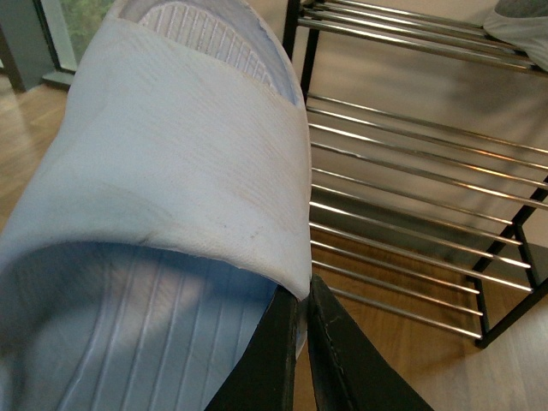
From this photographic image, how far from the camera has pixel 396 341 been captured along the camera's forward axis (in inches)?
25.15

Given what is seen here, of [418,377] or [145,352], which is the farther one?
[418,377]

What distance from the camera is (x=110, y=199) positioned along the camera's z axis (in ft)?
0.23

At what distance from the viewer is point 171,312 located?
116mm

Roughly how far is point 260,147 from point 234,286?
51 millimetres

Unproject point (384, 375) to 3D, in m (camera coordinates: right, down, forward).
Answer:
(0.021, 0.031, 0.063)

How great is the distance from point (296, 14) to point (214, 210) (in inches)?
17.68

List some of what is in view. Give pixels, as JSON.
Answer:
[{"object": "white sole", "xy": [521, 24]}]

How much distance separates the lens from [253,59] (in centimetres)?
12.6

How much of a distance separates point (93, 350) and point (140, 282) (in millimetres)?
24

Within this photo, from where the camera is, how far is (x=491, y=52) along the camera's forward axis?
0.42 metres

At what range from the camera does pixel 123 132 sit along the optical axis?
8.0 cm

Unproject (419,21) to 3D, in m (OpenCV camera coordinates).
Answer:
(0.213, -0.276, 0.497)

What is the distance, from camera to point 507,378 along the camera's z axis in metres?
0.61

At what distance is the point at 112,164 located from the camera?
7.5cm

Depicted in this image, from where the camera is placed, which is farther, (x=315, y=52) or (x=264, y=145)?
(x=315, y=52)

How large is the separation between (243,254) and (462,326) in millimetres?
741

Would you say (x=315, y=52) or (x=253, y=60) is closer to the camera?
(x=253, y=60)
